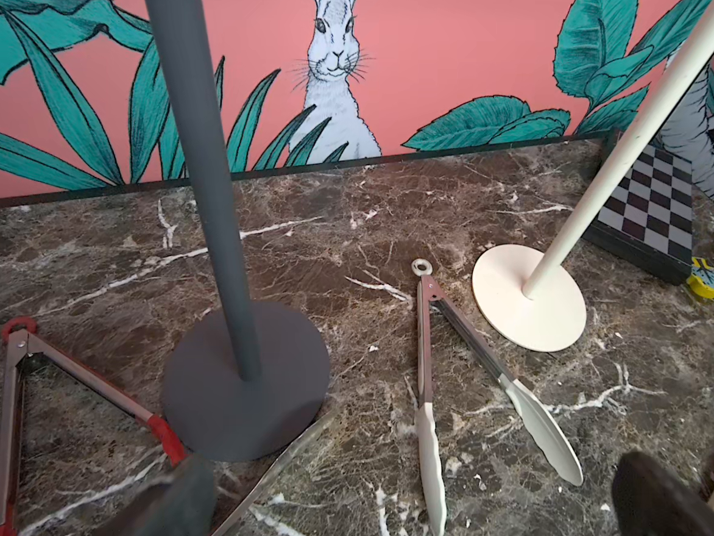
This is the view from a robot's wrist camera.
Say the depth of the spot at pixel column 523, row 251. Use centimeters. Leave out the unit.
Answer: 50.6
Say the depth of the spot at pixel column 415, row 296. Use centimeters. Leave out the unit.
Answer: 45.5
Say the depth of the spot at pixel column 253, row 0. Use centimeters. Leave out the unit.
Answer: 42.6
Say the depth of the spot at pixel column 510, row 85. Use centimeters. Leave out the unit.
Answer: 60.5
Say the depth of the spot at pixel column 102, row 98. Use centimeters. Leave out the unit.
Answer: 45.5
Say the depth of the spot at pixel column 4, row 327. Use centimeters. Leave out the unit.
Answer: 39.2
